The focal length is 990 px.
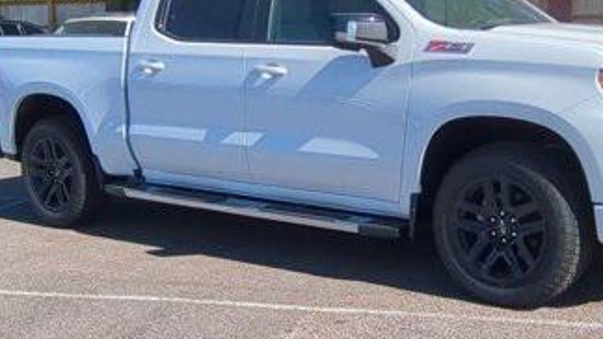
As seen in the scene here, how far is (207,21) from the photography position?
22.2 feet

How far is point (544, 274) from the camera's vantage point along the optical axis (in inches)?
205

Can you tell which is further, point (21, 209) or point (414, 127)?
point (21, 209)

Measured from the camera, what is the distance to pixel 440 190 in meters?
5.59

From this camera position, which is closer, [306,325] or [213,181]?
[306,325]

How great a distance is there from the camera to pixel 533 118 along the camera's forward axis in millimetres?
5111

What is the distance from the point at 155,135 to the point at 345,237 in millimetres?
1536

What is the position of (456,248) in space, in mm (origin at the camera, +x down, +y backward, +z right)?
(445, -5526, 871)

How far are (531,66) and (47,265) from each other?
3510 mm

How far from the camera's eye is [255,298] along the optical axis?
577 centimetres

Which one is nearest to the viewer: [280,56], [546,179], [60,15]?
[546,179]

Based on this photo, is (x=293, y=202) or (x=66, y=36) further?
(x=66, y=36)

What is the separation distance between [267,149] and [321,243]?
1105 millimetres

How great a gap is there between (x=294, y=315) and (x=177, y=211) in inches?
124

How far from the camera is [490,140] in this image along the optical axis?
18.2 feet

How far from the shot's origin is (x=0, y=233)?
7.79m

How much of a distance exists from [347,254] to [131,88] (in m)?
1.90

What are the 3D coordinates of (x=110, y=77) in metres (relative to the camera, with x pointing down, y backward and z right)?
(-0.66, -7.21, -1.35)

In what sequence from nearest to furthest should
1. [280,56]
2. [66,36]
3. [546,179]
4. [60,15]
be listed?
[546,179] → [280,56] → [66,36] → [60,15]

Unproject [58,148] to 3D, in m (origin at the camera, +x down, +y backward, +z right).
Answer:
(-0.17, -7.81, -1.85)

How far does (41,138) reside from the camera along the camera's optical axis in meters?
7.92

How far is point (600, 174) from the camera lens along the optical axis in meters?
4.94

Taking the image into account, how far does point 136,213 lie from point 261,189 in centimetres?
226
